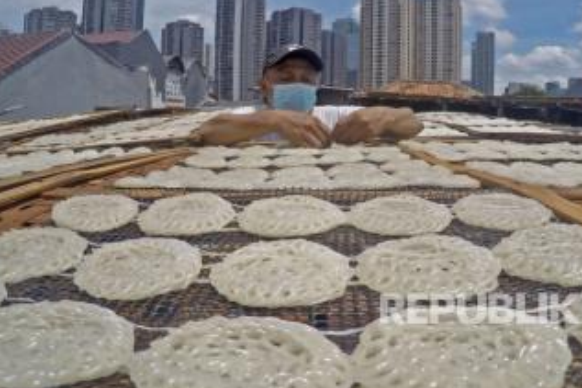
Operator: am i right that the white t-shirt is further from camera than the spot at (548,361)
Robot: yes
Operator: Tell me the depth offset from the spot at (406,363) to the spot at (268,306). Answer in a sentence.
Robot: Compared with the spot at (406,363), the spot at (268,306) is farther from the lens by 9.2 cm.
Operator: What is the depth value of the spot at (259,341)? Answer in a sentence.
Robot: The camera sees the spot at (259,341) at a depth of 62.2 cm.
